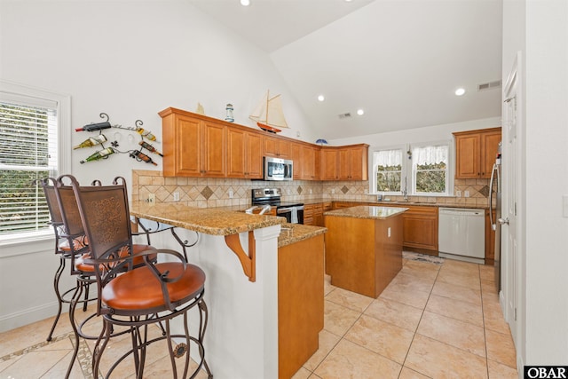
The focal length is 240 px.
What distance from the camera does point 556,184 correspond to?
1.36 m

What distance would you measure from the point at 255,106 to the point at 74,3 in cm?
269

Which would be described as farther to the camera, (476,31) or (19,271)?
(476,31)

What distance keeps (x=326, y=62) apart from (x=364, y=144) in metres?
2.04

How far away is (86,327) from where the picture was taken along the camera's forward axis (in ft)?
7.13

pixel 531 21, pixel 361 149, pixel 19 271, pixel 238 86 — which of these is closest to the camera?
pixel 531 21

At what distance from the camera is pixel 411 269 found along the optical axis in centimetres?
361

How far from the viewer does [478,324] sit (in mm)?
2160

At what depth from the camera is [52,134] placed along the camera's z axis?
2434mm

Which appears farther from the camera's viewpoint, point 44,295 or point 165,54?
point 165,54

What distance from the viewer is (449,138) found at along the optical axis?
4773 mm

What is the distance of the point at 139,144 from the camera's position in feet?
9.87

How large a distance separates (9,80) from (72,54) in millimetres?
611

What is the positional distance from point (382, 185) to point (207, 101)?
4226 millimetres

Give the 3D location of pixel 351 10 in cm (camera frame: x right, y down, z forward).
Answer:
(104, -278, 366)

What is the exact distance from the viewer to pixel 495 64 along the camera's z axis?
143 inches

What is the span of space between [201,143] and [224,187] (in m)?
0.98

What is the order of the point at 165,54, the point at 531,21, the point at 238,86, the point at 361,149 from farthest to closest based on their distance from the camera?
the point at 361,149 > the point at 238,86 > the point at 165,54 > the point at 531,21

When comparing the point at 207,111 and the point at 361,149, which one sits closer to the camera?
the point at 207,111

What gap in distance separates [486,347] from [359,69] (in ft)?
14.3

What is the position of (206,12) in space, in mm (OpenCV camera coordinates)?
(-1230, -2797, 3730)

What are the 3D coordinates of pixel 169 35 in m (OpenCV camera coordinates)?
(-1.60, -2.15, 3.28)

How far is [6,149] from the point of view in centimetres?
220
